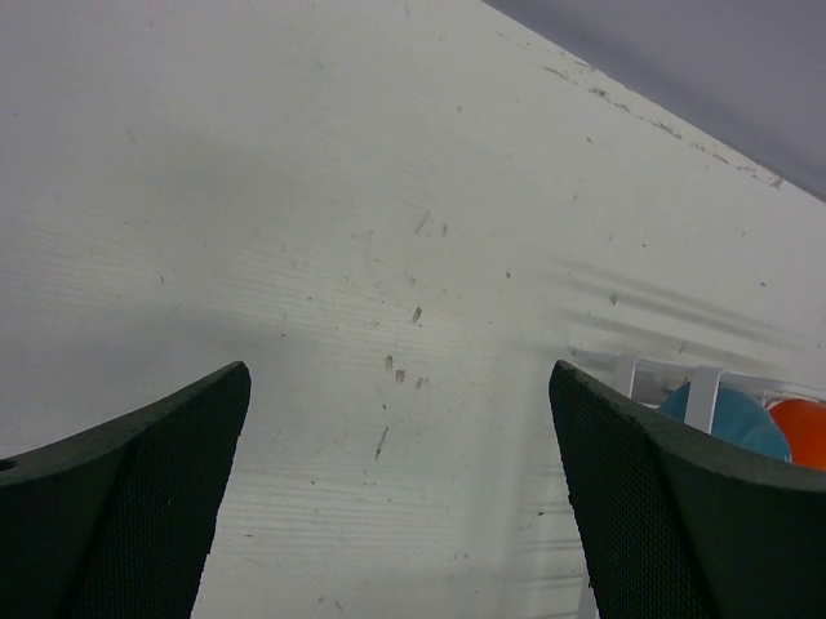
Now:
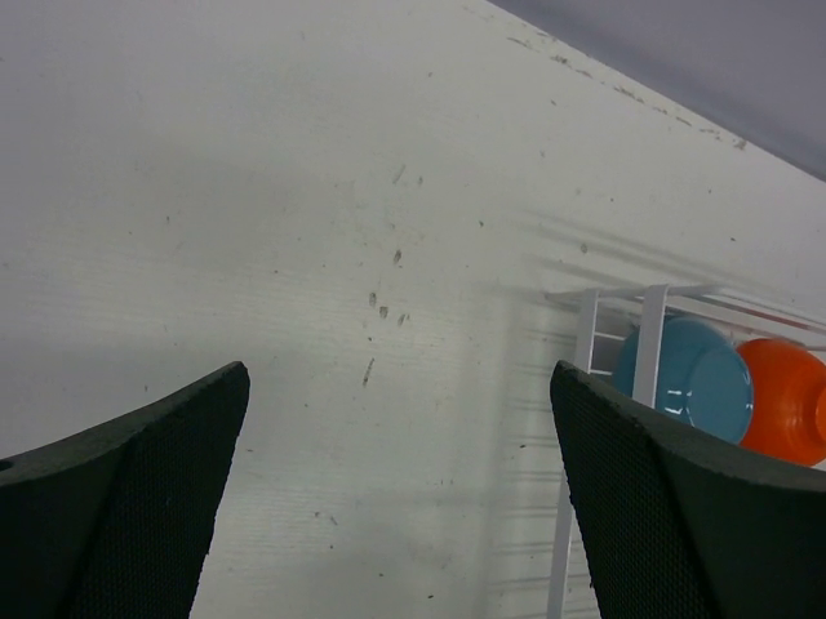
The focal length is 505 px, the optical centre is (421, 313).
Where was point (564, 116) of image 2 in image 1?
[600, 155]
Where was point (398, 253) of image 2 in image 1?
[418, 310]
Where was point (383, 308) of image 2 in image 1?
[400, 372]
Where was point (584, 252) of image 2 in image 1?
[613, 303]
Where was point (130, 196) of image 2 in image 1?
[120, 254]
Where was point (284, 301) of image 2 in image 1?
[292, 367]
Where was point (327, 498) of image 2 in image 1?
[332, 582]
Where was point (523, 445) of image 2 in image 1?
[541, 512]
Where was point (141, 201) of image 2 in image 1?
[132, 259]
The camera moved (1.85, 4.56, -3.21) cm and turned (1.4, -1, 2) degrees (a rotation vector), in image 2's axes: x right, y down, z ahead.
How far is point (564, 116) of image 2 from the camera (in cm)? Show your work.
In image 1: (600, 155)
Lens distortion: small
With the camera's turn undone = (600, 155) rotated by (-1.4, 1, -2) degrees = (603, 161)
Shift in y = 161 - 116 = 45 px
Pixels from centre = 161 - 313 = -152 px
Depth = (focal length · move down - pixels from centre · move ahead) / shift = (505 · 4.56 - (-152) · (-3.21)) / 45 = (2302.8 - 487.92) / 45 = 1814.88 / 45 = 40.3 cm
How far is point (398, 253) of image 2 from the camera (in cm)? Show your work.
In image 1: (418, 310)
Lens distortion: small
With the camera's turn undone = (418, 310) rotated by (-1.4, 1, -2) degrees = (427, 322)
Shift in y = 322 - 253 = 69 px
Pixels from centre = 322 - 313 = 9 px
Depth = (focal length · move down - pixels from centre · move ahead) / shift = (505 · 4.56 - 9 · (-3.21)) / 69 = (2302.8 - (-28.89)) / 69 = 2331.69 / 69 = 33.8 cm
